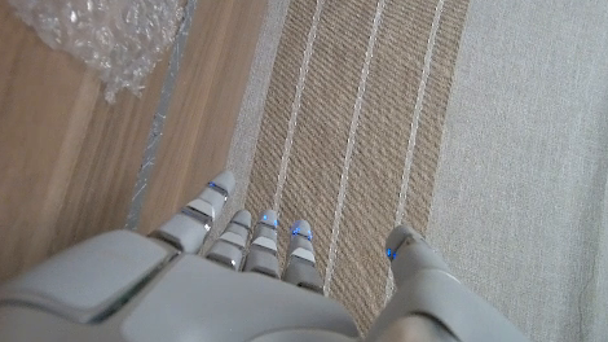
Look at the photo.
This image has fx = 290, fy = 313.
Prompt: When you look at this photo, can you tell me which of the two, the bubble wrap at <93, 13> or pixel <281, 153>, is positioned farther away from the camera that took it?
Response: pixel <281, 153>

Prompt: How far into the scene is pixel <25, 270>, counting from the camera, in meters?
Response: 0.125

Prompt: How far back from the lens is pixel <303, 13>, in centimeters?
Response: 54.5

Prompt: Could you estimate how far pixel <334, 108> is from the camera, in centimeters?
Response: 52.3

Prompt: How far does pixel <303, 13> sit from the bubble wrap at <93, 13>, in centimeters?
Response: 46.1

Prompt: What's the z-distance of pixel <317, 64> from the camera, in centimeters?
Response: 53.3

